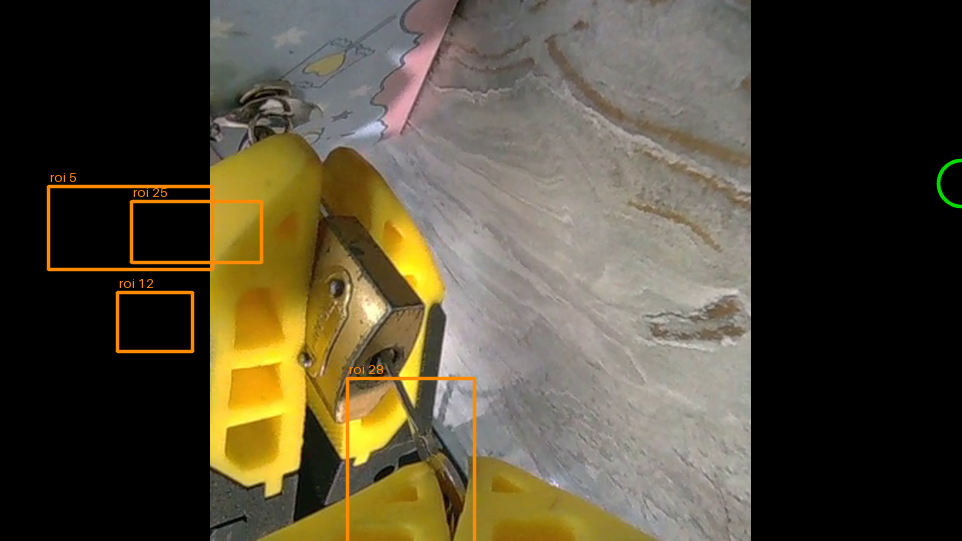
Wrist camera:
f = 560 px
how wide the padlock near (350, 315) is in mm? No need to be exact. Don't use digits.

Twenty-one millimetres

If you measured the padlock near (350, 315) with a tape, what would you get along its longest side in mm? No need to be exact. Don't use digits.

Thirty-five millimetres

